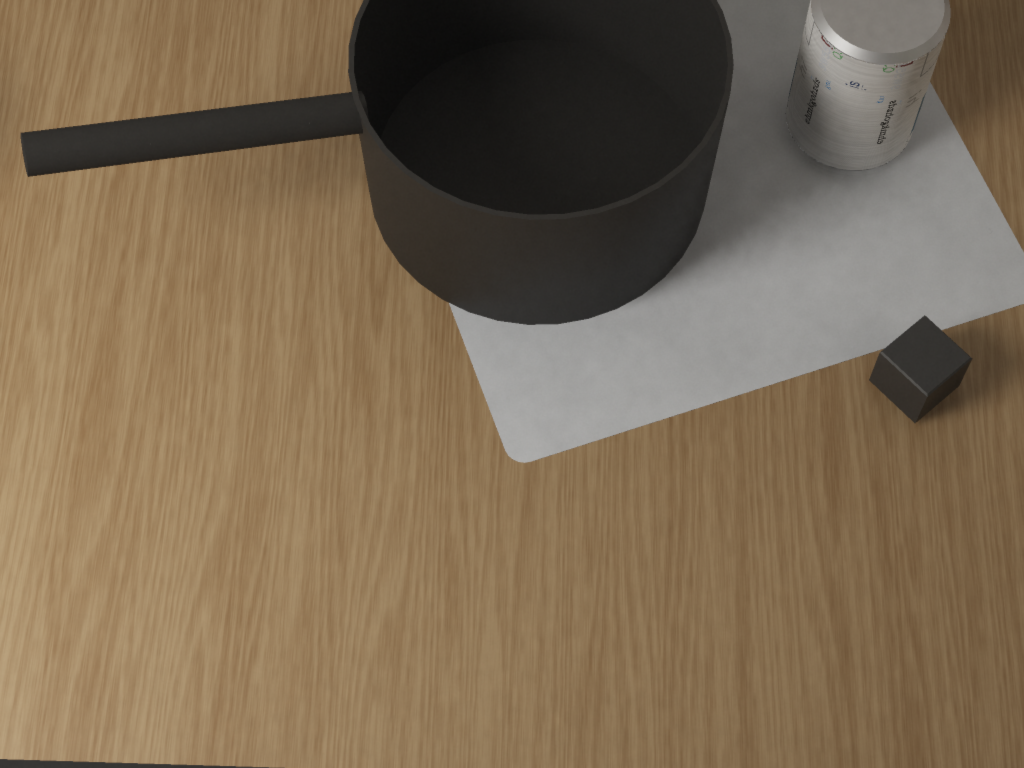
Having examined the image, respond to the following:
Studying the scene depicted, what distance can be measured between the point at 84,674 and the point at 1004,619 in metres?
0.467

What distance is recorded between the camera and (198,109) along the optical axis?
1.083 metres

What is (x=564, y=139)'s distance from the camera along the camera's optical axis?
106.8 centimetres

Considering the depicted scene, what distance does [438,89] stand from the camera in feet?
3.557

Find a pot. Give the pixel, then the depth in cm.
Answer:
[496,143], 106.7 cm

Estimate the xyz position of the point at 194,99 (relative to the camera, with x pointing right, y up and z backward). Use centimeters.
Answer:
(-18.6, 16.7, -108.6)

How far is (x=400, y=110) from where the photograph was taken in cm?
107.7

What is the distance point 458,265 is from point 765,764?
0.301m

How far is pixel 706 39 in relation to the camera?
3.280ft

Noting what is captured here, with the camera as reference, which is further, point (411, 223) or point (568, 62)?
point (568, 62)

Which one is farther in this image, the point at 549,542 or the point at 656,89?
the point at 656,89

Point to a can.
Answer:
(863, 78)

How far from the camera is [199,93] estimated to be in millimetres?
1088

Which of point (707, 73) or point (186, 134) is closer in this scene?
point (186, 134)

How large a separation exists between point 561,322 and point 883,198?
20.2 centimetres

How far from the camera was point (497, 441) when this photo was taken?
3.240 ft

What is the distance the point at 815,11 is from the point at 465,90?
0.216 m

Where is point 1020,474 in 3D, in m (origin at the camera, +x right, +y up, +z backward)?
(0.269, -0.048, -0.979)

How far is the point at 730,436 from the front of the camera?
0.989m
